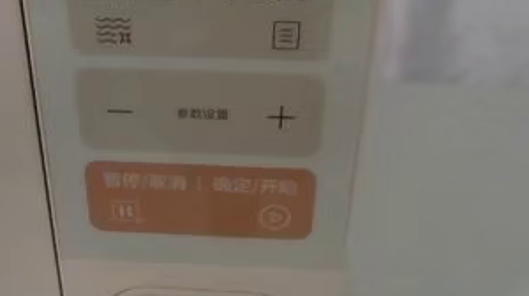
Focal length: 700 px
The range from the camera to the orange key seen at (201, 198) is 177 millimetres.
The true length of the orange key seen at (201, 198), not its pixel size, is 58 millimetres.
